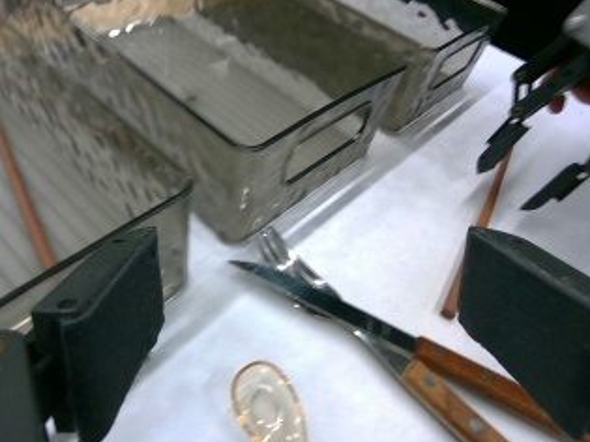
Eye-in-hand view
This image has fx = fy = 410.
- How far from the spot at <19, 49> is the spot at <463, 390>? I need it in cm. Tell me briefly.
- A string stretched from the spot at <463, 390> to the spot at <19, 49> would measure 30.3 centimeters.
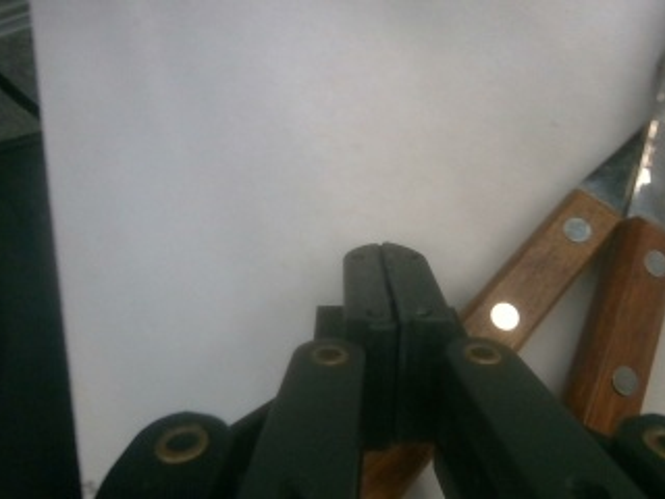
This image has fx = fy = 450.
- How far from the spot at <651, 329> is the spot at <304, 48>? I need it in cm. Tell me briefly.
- A string stretched from the spot at <304, 48> to the spot at <651, 329> would measure 12.0 centimeters.
